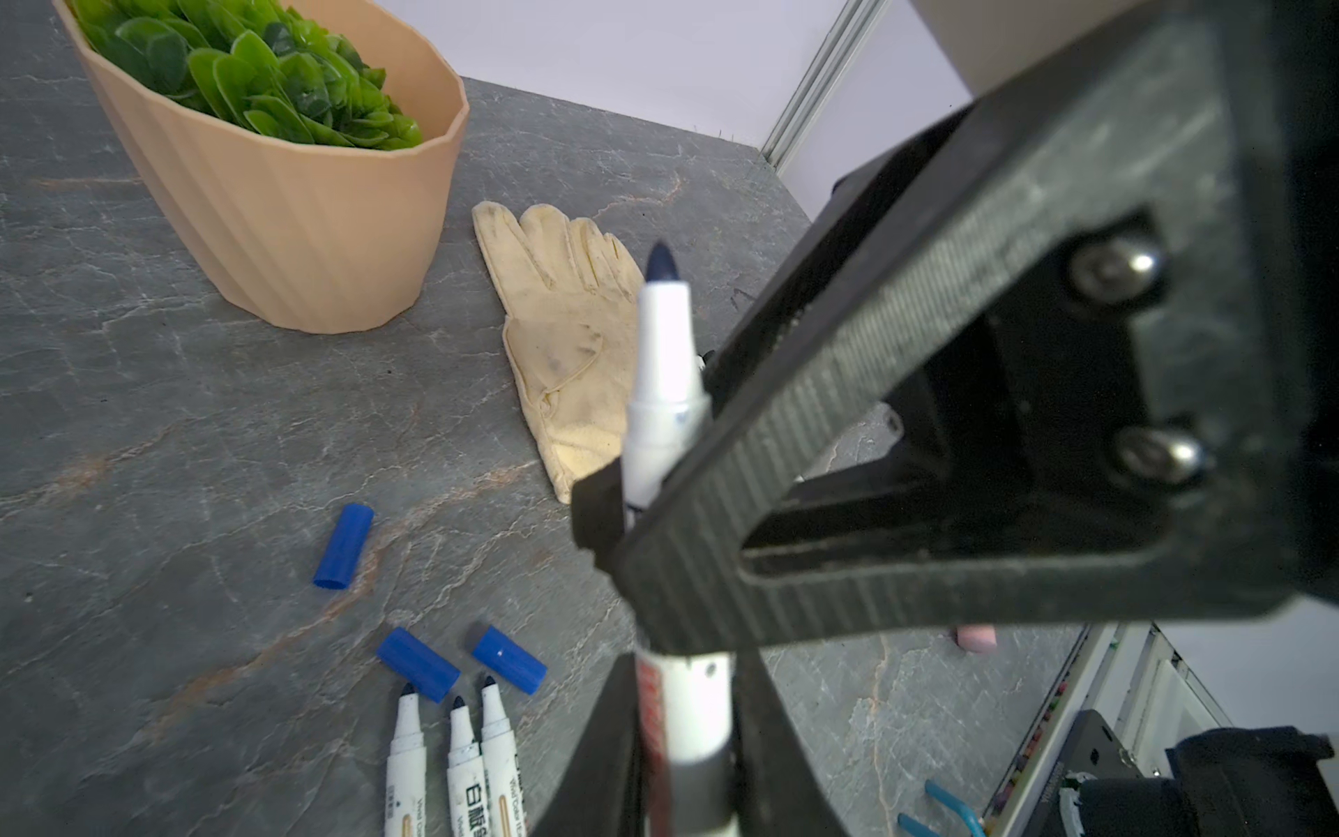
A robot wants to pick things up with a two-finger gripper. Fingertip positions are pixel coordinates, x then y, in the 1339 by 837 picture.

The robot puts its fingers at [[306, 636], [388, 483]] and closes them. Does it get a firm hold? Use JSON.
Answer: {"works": true}

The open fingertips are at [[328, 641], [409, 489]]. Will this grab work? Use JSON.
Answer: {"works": false, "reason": "slips"}

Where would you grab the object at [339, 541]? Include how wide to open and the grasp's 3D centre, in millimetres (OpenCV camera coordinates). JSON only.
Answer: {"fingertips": [[302, 543], [388, 557]], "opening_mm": 35, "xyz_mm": [-154, 60, 219]}

